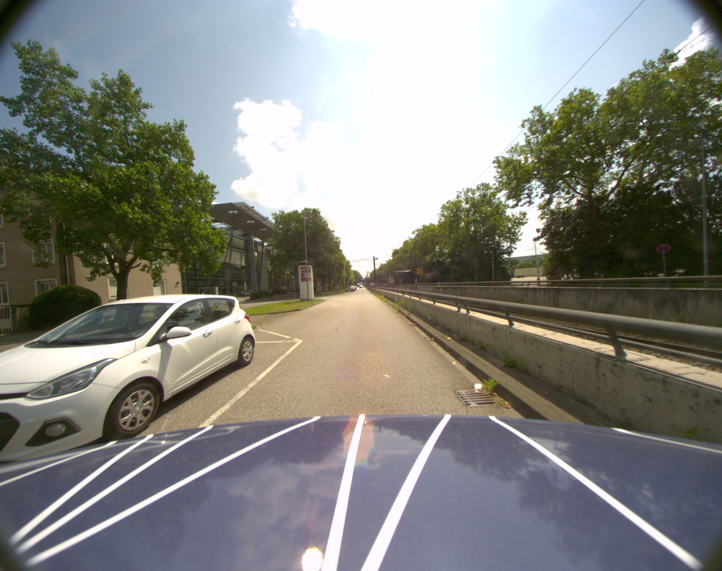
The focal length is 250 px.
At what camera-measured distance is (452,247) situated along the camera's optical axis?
187ft

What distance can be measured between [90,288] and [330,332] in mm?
23302

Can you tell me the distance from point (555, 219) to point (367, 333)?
25.9 metres

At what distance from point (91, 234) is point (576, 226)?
35183mm

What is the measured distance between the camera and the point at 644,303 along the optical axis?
940 cm

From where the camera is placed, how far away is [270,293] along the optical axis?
2124 inches

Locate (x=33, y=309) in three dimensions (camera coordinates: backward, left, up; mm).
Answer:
(-15865, 20614, -1303)

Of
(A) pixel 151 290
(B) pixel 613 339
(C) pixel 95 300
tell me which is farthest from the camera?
(A) pixel 151 290

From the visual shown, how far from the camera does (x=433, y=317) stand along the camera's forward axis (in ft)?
27.0

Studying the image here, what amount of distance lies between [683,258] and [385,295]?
71.2 feet

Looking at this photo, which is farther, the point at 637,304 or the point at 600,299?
the point at 600,299

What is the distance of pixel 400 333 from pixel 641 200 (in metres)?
25.1

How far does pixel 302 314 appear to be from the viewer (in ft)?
50.2

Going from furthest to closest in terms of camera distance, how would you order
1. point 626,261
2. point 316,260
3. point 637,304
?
point 316,260 → point 626,261 → point 637,304

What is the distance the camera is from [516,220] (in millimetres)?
40679

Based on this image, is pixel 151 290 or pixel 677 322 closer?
pixel 677 322

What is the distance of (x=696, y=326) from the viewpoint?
7.95 metres

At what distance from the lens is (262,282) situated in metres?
77.3

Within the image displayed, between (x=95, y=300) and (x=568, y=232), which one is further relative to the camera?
(x=568, y=232)

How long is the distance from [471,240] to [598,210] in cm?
2040

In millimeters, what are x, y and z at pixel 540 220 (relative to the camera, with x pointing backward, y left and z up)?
(-27752, -19528, 7460)

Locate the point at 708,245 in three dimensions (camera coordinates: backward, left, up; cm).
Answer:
(-1623, -2215, 272)

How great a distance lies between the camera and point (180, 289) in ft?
98.3
